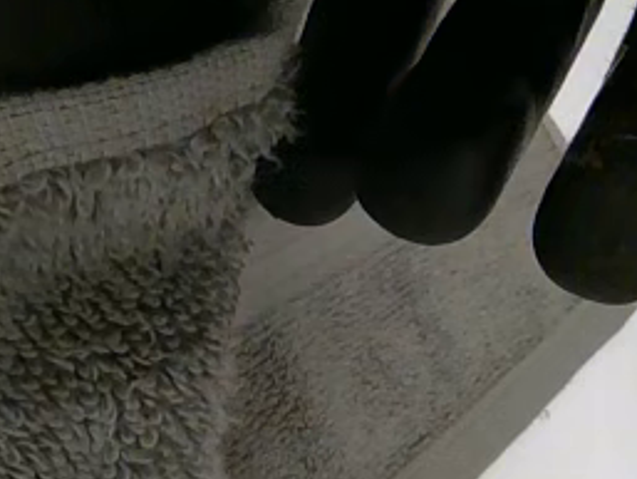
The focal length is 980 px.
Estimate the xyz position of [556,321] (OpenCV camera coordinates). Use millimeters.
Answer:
(82, 28, 337)

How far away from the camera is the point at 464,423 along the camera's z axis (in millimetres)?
286

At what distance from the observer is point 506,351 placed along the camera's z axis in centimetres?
31.1

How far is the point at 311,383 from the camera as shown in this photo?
25.2 centimetres

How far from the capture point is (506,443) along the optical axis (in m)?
0.30

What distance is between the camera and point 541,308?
0.33 m

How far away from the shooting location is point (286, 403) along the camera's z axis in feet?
0.80

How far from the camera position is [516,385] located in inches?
12.16

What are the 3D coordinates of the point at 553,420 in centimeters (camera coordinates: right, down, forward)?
(7.6, 5.9, 31.6)

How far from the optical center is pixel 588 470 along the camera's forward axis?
31.8cm

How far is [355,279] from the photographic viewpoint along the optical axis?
0.906 ft
